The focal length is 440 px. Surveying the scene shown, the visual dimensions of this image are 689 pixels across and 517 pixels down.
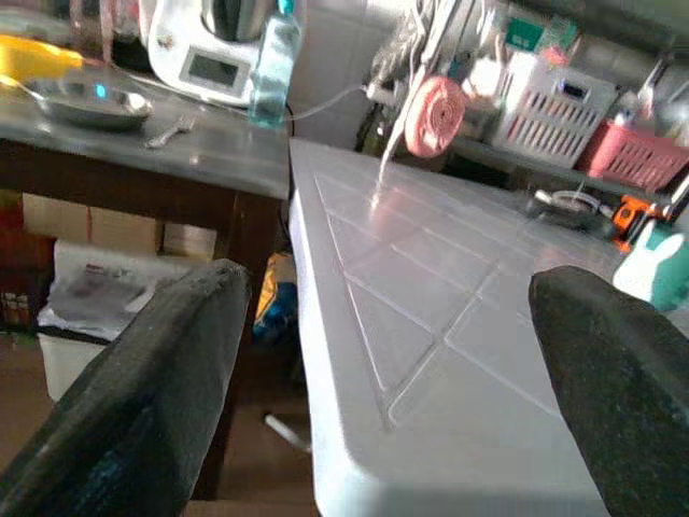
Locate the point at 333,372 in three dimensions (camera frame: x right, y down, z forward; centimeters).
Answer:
(-0.7, 7.4, 26.6)

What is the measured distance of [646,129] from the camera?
106.1 cm

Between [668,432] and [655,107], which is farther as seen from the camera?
[655,107]

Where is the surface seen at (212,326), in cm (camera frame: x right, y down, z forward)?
(-2.4, 1.4, 7.9)

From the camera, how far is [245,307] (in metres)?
0.103

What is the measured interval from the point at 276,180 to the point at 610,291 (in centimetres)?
53.8

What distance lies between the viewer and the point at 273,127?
2.870ft

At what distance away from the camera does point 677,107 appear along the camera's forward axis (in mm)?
1066

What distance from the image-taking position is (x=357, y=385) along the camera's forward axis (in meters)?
0.261

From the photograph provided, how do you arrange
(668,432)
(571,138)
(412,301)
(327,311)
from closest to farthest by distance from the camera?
(668,432) < (327,311) < (412,301) < (571,138)

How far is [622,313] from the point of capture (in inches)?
2.94

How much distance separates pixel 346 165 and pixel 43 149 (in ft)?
1.503

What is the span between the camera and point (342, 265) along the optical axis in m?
0.408

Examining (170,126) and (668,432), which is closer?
(668,432)

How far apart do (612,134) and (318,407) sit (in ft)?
3.267

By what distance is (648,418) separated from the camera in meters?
0.064

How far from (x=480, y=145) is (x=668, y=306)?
1.701 ft

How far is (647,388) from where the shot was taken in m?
0.064

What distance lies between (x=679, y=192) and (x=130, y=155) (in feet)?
3.974

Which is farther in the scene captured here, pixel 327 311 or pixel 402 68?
pixel 402 68

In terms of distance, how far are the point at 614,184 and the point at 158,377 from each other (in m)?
1.177

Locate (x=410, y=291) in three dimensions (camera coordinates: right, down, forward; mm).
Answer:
(61, 36, 397)

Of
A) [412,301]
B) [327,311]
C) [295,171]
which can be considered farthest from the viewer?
[295,171]
